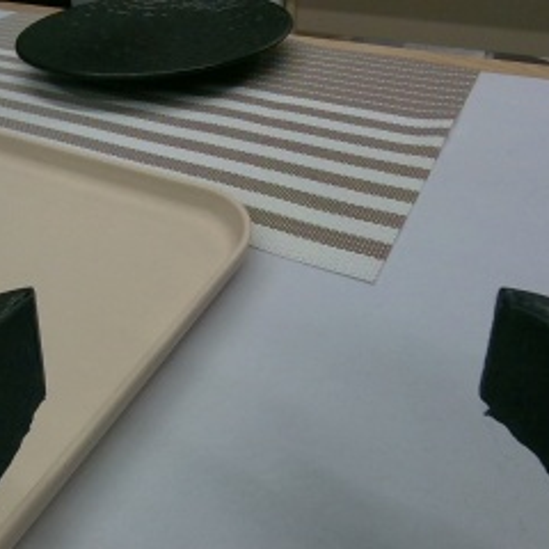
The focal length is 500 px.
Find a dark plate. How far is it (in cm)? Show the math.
Pixel: (110, 40)
Edges: (17, 40), (282, 40)
Span in pixels = 282 - 17 = 265 px
Real span ≈ 19.7 cm
Depth = focal length · real span / span in pixels = 500 · 19.7 / 265 = 37.2 cm
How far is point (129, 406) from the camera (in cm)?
15.3
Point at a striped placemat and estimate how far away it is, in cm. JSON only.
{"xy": [312, 138], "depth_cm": 27.7}
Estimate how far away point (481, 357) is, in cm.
16.1
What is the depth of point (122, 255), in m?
0.205
